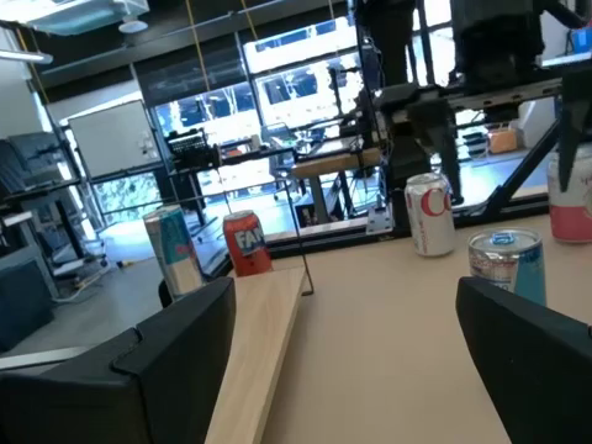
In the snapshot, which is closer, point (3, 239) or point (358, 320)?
point (358, 320)

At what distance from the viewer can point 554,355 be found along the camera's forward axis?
2.71 inches

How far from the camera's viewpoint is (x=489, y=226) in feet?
2.22

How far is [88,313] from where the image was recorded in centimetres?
241.3

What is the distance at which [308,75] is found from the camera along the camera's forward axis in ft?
10.93

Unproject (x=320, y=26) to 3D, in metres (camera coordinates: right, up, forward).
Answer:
(0.199, 1.593, 3.259)

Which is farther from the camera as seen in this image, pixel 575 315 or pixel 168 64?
pixel 168 64

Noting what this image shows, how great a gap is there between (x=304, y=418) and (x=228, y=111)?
3.28 m

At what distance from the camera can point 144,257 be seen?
10.676 ft

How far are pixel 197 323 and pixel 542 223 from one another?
2.270 feet

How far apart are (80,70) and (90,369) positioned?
3.88 metres

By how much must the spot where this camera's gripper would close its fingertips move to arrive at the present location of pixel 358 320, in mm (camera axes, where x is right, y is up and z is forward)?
(67, -107, 404)

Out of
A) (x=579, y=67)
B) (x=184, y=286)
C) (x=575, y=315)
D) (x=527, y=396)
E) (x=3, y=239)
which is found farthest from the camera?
(x=3, y=239)

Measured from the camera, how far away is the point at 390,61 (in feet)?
1.98

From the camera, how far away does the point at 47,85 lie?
3331mm

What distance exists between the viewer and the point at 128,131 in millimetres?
3315

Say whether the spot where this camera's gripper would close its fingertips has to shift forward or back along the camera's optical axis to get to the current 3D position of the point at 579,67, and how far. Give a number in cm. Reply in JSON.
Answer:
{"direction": "forward", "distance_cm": 15.3}

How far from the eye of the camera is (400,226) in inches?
28.43

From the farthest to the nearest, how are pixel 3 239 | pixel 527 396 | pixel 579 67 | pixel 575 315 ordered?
pixel 3 239, pixel 575 315, pixel 579 67, pixel 527 396

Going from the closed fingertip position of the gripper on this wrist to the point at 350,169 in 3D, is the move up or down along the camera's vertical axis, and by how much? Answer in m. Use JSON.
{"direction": "up", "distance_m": 0.254}

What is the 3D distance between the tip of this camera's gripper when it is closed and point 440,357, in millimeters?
349

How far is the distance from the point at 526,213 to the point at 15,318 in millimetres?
2460

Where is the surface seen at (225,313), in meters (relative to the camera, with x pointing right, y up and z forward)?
(-0.017, -0.022, 0.097)

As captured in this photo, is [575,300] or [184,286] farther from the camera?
[184,286]

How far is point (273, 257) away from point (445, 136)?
49.7 centimetres

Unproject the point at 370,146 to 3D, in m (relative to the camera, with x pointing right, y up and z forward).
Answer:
(0.341, 0.345, 1.816)

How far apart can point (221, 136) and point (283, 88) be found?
2.157 ft
